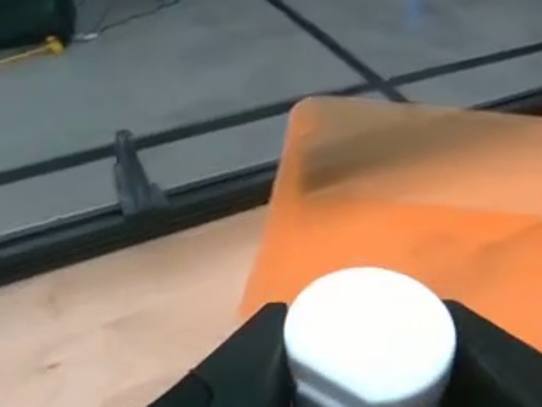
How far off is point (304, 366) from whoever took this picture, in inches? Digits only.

3.3

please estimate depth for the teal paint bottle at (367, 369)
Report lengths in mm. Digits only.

83

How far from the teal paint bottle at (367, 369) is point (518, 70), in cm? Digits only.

264.1

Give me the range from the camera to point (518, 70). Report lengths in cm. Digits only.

241.7

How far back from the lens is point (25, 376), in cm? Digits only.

27.3

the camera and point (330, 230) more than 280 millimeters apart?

yes

